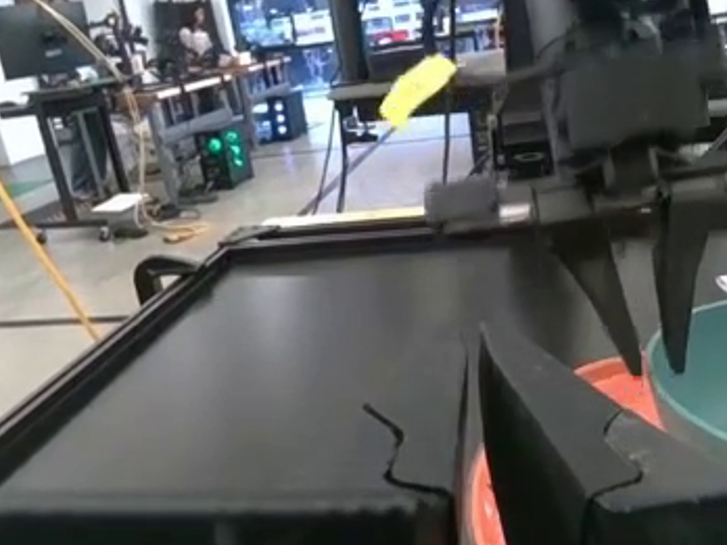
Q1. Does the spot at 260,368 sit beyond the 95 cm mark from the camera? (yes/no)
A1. no

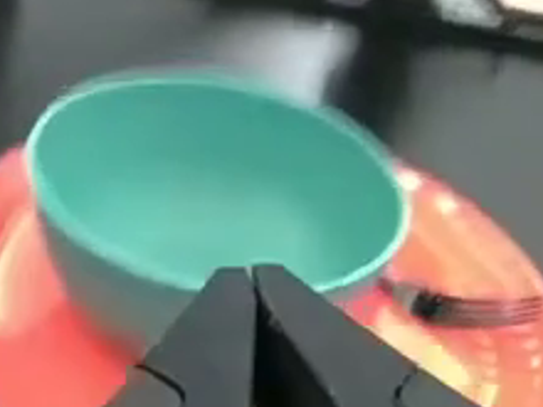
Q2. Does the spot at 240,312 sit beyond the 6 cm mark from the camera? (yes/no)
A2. yes

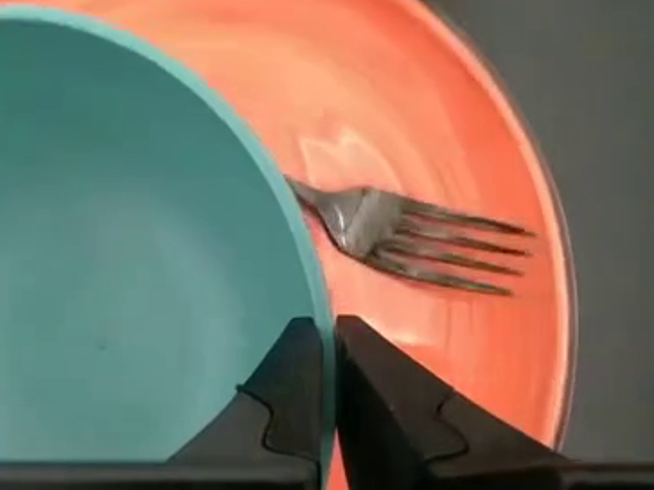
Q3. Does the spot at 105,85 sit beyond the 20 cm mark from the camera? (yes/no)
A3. no

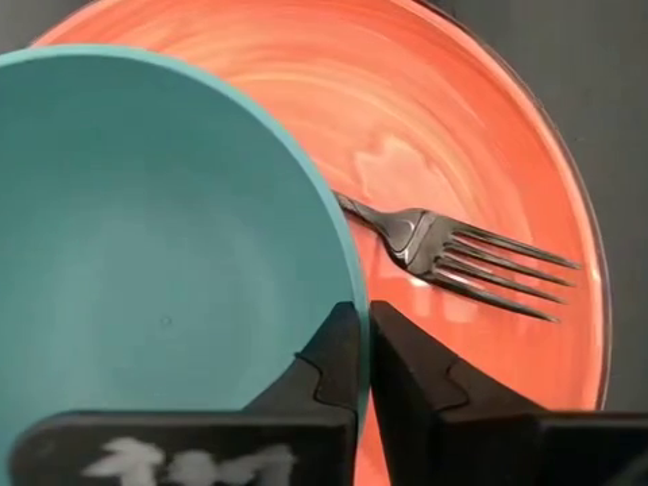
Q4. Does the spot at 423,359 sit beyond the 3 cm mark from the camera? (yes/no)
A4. yes

